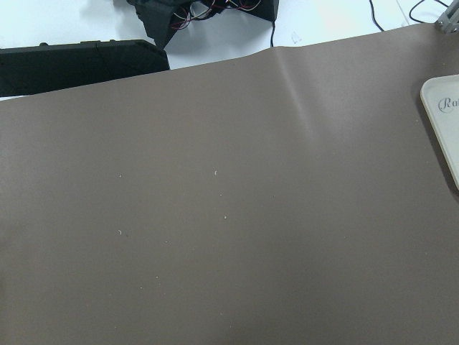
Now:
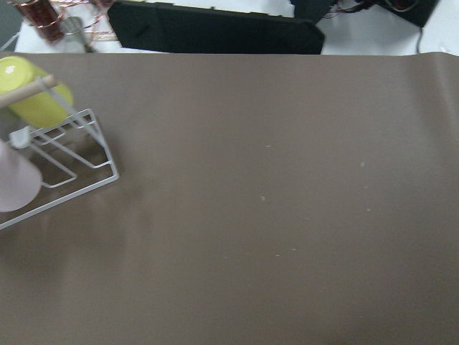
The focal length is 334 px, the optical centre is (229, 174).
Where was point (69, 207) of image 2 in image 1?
out of view
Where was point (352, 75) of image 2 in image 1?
[196, 85]
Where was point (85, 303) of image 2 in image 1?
out of view
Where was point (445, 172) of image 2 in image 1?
[295, 164]
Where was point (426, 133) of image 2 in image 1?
[273, 129]
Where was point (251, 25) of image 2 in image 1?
[84, 55]
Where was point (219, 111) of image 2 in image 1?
[67, 149]
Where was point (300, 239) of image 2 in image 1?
[164, 263]
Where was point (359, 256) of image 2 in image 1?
[223, 266]
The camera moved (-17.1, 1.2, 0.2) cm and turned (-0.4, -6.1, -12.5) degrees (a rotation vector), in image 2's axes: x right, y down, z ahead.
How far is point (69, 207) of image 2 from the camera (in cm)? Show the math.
Same point in image 1: out of view, so can't triangulate
Depth by eye ≈ 50.7 cm
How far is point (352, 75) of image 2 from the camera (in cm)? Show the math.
Same point in image 1: (196, 85)
Lens distortion: small
Corrected for the turn = (196, 85) rotated by (0.4, 6.1, 12.5) degrees = (252, 81)
Disparity in x = 252 - 352 = -100 px
Pixels from centre = 252 - 229 = 23 px
Depth = (focal length · move right - pixels from centre · move ahead) / disparity = (334 · (-17.1) - 23 · 0.2) / (-100) = (-5711.4 - 4.6) / (-100) = -5716 / (-100) = 57.2 cm
